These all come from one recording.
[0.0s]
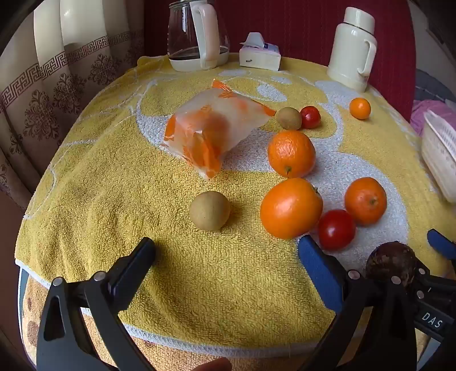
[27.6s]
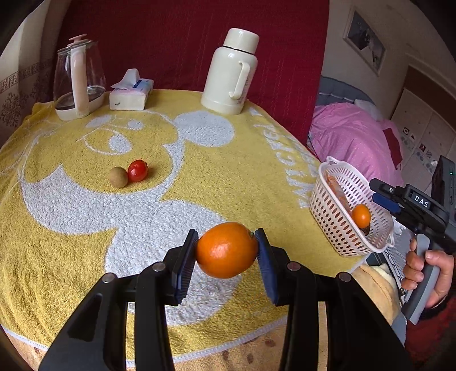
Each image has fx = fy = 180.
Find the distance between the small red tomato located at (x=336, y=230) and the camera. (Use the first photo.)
96 millimeters, roughly.

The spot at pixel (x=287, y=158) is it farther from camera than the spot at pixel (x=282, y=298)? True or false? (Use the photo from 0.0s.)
true

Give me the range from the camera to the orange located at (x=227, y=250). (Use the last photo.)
Roughly 93 millimeters from the viewpoint.

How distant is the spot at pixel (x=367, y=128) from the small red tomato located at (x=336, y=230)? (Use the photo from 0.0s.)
Around 224 millimeters.

